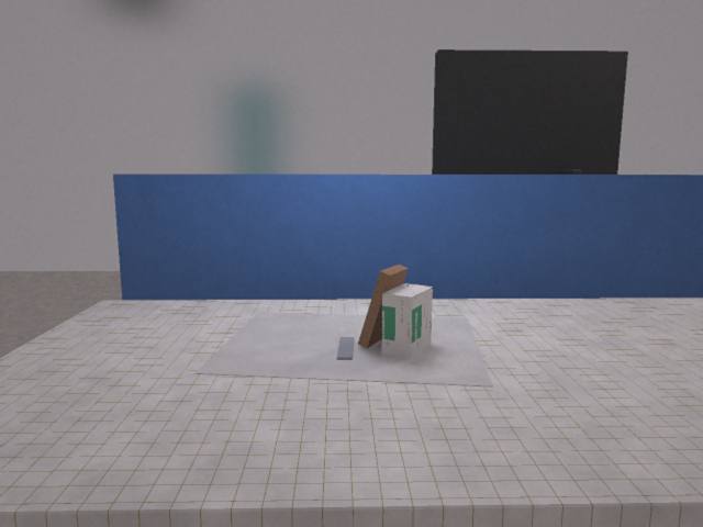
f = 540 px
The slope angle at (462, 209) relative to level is 90°.
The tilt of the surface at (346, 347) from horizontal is 1°.
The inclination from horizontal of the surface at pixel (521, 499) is 1°.
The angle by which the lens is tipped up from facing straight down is 80°.
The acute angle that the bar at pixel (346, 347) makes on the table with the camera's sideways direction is 88°.
